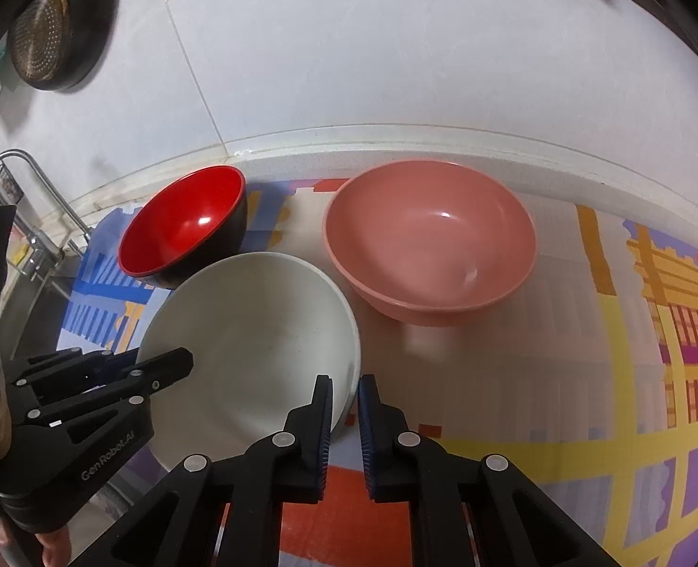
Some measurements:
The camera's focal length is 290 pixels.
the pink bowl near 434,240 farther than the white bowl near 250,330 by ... 1.7 in
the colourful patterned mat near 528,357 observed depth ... 6.0 in
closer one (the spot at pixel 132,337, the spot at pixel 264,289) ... the spot at pixel 264,289
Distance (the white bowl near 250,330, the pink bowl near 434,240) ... 5.3 in
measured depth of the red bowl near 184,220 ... 9.1 in
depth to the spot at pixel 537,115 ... 6.9 in
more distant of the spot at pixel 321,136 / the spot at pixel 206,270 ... the spot at pixel 321,136
